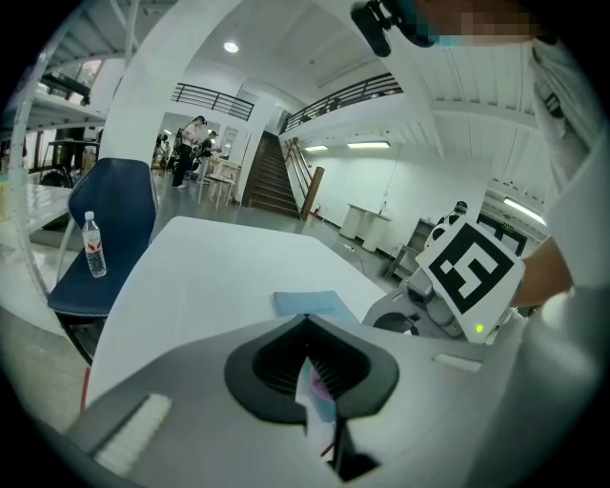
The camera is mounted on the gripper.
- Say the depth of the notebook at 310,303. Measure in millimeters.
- about 259 millimeters
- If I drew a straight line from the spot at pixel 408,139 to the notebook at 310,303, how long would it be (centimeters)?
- about 355.0 centimeters
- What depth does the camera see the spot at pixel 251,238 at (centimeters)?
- about 44.0 centimeters
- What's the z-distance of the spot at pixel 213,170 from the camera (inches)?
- about 88.6 inches
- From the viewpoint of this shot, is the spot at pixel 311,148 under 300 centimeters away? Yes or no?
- no
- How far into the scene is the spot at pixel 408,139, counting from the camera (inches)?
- about 84.2 inches
